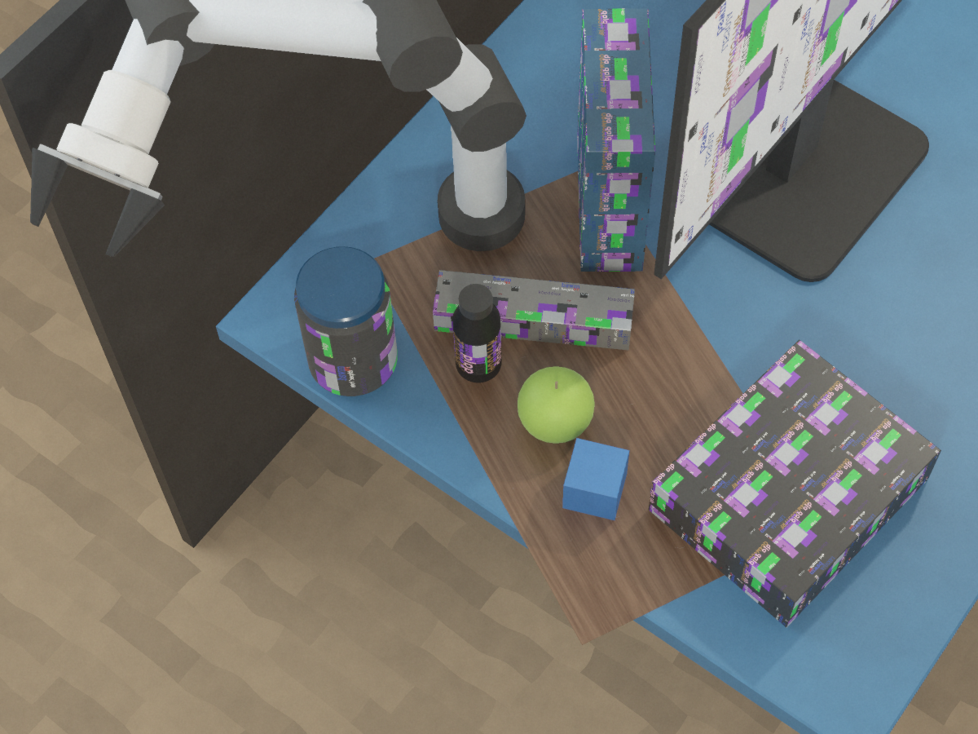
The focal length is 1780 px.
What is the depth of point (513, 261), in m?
1.733
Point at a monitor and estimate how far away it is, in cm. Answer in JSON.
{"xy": [748, 111], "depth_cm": 147.9}
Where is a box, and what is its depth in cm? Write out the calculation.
Pixel: (544, 309)
Edge pixels: (434, 300), (631, 319)
Apparent size = sqrt((631 - 434)^2 + (319 - 300)^2) = 198 px
Actual size ≈ 18.4 cm
Distance = focal length * actual size / apparent size = 1780 * 18.4 / 198 = 165.4 cm
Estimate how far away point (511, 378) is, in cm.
167.0
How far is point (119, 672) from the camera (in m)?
2.351
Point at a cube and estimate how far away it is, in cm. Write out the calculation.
Pixel: (595, 479)
Edge pixels: (587, 513), (603, 444)
Apparent size = sqrt((603 - 587)^2 + (513 - 444)^2) = 71 px
Actual size ≈ 6.3 cm
Distance = focal length * actual size / apparent size = 1780 * 6.3 / 71 = 157.9 cm
